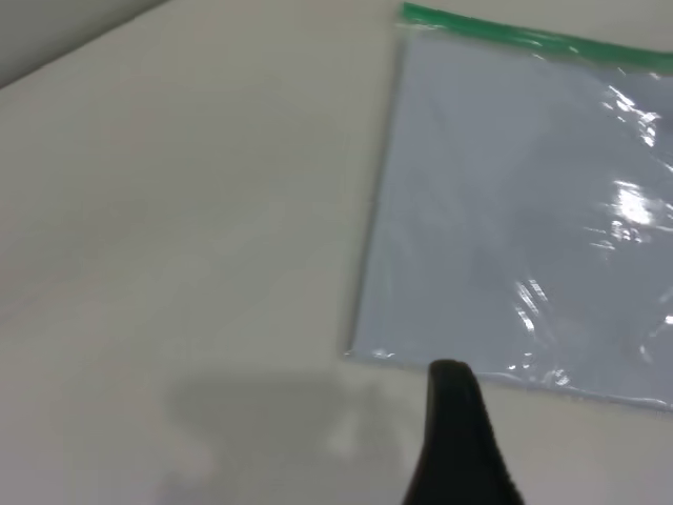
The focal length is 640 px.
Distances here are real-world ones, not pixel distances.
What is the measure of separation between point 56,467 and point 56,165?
177 mm

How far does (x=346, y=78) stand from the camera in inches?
16.78

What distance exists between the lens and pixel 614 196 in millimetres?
420

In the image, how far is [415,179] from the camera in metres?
0.413

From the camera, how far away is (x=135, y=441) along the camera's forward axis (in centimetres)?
36.4

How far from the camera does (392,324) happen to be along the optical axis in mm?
391

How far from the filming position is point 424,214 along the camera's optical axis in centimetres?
40.8

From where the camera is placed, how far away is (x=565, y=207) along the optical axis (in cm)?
41.6

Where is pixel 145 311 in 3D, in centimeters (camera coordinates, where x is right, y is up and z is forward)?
(-11.6, -3.0, 38.0)

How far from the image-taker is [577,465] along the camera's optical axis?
38.1 centimetres

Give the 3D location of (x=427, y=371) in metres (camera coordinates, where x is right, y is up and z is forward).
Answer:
(0.050, -0.067, 0.386)

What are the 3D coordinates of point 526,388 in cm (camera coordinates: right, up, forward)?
(10.9, -7.7, 38.8)

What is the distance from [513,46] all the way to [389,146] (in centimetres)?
11.4

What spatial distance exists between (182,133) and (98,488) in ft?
0.704

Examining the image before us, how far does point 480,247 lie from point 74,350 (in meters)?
0.250

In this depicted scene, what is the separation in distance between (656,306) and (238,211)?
0.875 ft

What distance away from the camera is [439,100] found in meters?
0.427

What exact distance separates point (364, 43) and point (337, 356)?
0.209 meters
